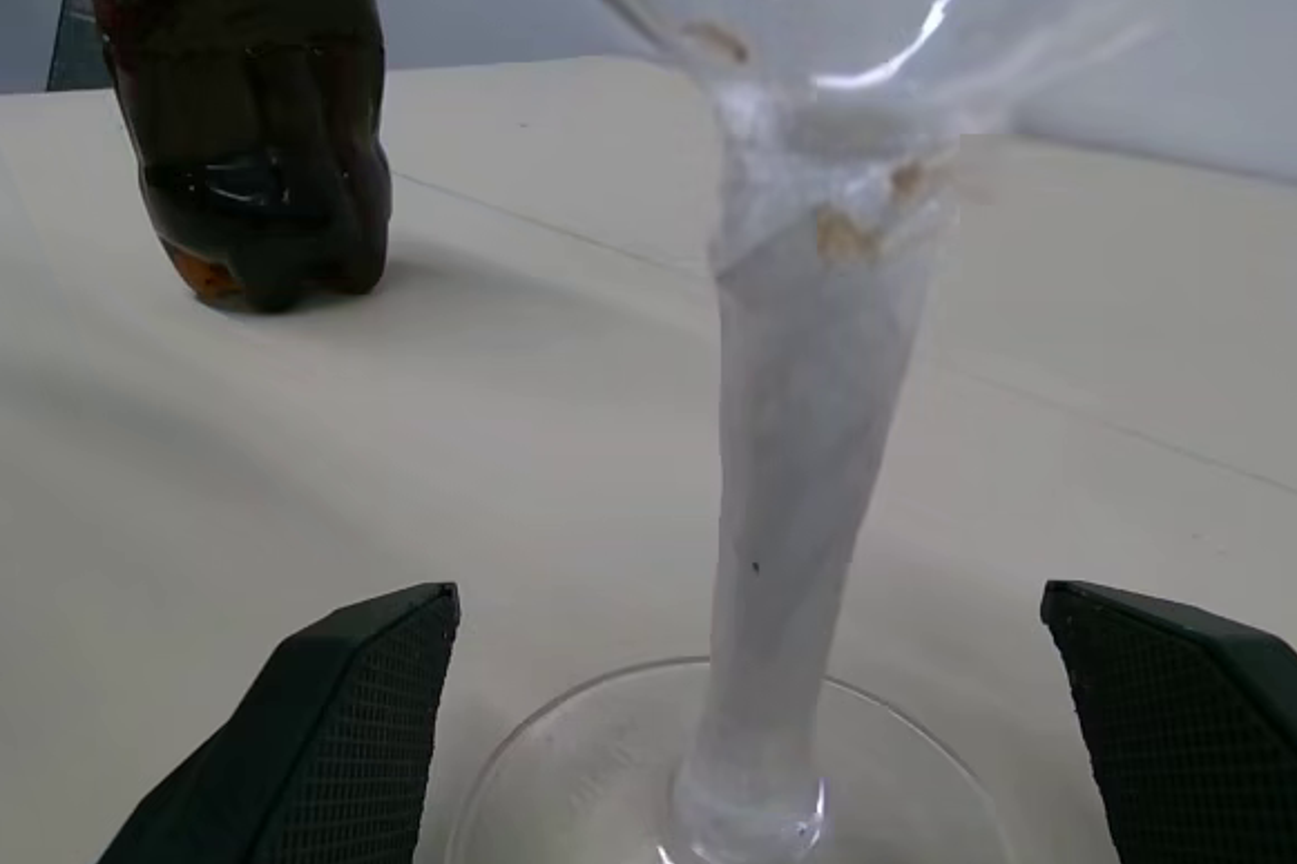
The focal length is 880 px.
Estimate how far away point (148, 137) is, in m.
0.216
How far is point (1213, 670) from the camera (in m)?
0.072
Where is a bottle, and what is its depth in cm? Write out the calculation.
Position in the image: (251, 90)
Edge pixels: (137, 154), (378, 142)
Size in pixels = √((378 − 137)² + (154 − 142)²) = 241 px
Real size ≈ 6.0 cm
Depth = focal length × real size / size in pixels = 880 × 6.0 / 241 = 21.9 cm
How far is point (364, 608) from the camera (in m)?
0.087
